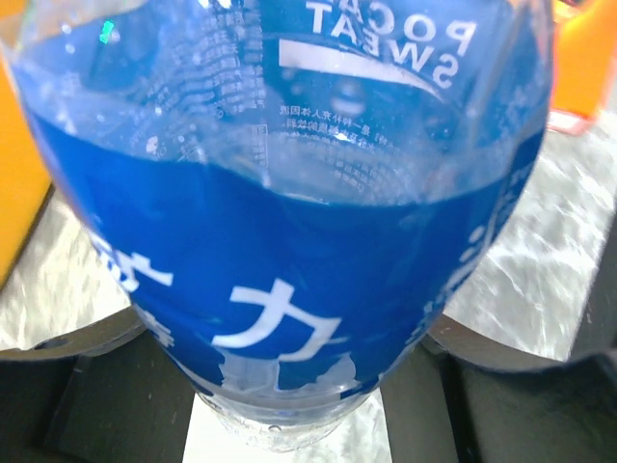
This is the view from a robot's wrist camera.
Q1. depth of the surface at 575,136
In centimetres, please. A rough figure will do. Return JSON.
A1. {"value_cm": 25}

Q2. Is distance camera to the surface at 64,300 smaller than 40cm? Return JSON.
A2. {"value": true}

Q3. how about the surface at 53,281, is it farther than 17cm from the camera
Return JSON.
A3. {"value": true}

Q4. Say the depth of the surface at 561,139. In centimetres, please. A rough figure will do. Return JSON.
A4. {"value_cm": 25}

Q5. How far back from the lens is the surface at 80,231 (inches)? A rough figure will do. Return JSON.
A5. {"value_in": 12}

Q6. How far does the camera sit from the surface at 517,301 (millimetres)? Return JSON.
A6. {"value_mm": 237}

